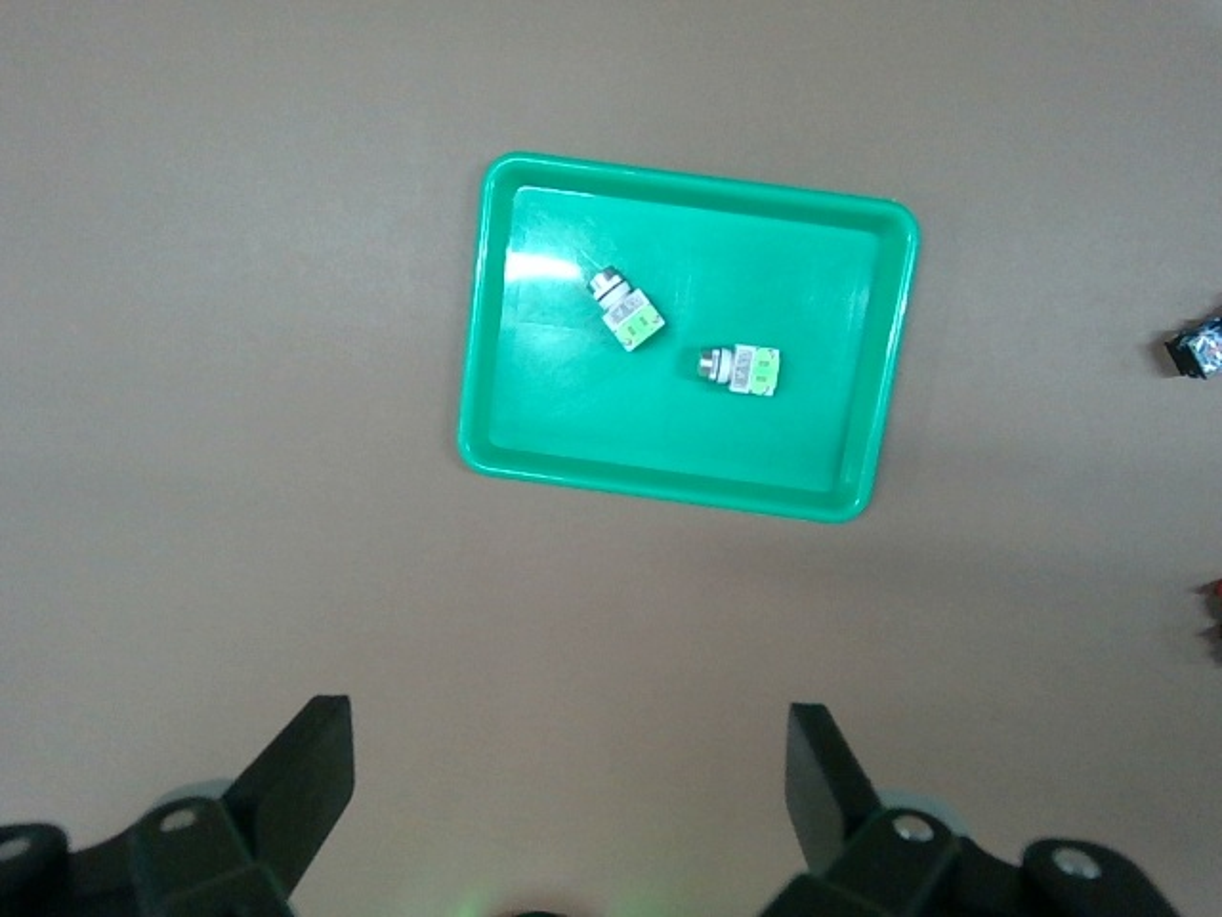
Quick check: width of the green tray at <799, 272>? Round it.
33 centimeters
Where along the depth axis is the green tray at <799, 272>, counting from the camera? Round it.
59 centimeters
